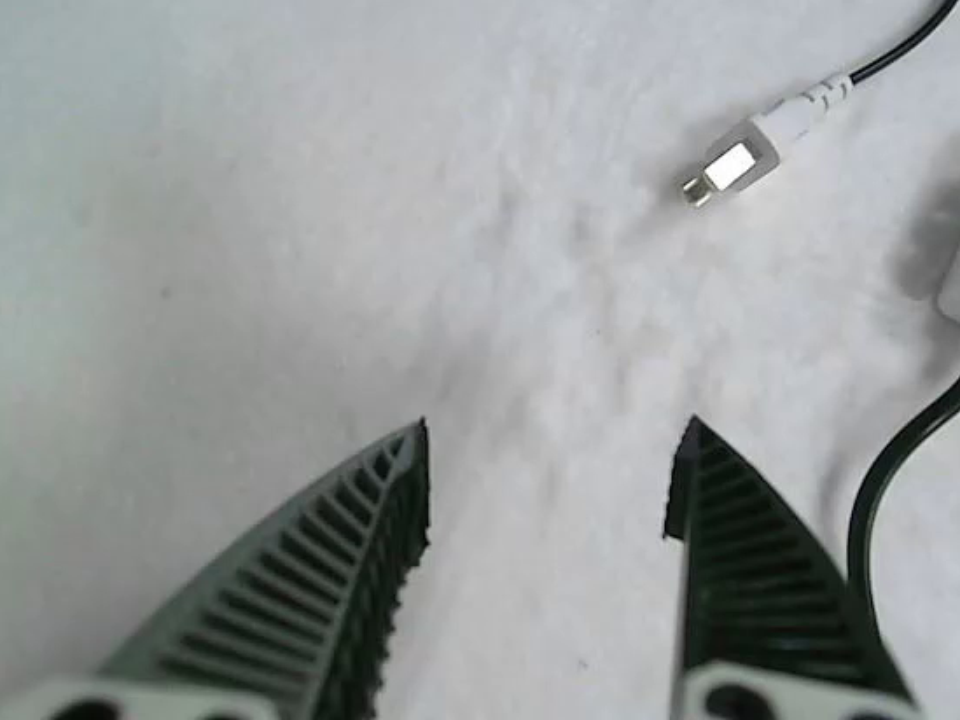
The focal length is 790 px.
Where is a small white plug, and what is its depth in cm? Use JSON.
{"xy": [751, 151], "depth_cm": 17.0}
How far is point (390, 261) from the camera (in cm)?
18.5
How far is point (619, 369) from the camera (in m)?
0.17
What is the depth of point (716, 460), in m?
0.12
